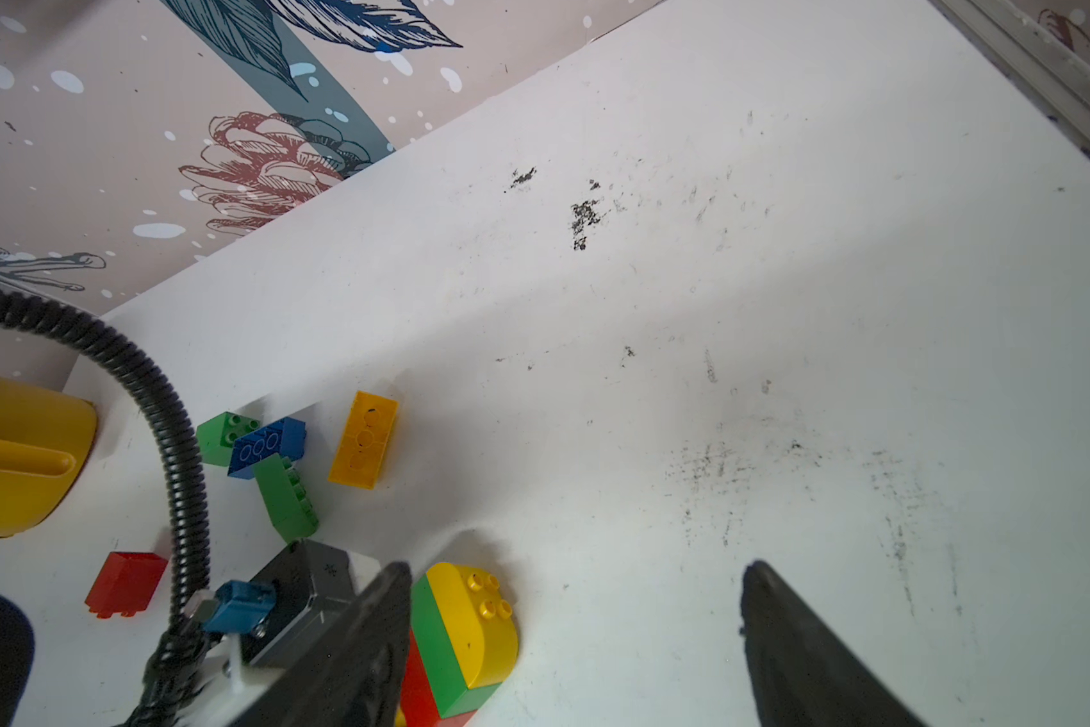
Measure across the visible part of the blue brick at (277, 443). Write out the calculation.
Actual size ≈ 7.3 cm
Edge pixels: (229, 463), (305, 433)
Apparent size = √((305 − 229)² + (463 − 433)²) = 82 px
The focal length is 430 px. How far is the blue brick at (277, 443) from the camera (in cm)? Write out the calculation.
Depth = focal length × actual size ÷ apparent size = 430 × 7.3 ÷ 82 = 38.3 cm
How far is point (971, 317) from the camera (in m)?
0.226
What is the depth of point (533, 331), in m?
0.336
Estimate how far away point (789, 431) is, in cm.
23.9
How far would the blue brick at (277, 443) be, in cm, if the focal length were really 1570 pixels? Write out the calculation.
Depth = focal length × actual size ÷ apparent size = 1570 × 7.3 ÷ 82 = 139.8 cm
